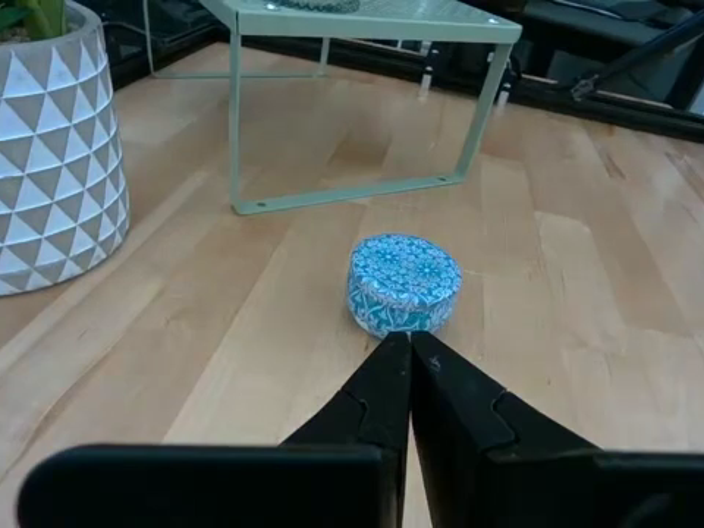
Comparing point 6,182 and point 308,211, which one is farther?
point 308,211

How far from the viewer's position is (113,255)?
29.2 centimetres

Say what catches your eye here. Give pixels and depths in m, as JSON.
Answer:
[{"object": "blue holder", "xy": [404, 286], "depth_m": 0.248}]

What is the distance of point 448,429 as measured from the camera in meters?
0.07

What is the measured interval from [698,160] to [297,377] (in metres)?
0.60

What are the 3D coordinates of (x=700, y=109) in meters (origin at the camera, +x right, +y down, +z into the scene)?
(0.480, -0.213, 0.640)

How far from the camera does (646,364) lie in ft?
0.92

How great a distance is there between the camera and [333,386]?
0.24 m

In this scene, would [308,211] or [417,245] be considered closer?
[417,245]

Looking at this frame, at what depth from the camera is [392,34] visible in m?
0.30

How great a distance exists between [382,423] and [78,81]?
0.772 ft

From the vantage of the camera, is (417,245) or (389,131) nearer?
(417,245)

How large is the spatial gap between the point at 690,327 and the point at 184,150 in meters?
0.41

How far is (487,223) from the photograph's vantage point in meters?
0.39

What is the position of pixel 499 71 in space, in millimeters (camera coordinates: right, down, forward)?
(117, -153, 376)

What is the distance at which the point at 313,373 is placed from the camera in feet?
0.80

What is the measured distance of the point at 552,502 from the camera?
41 mm

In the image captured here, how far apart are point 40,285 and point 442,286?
0.710ft
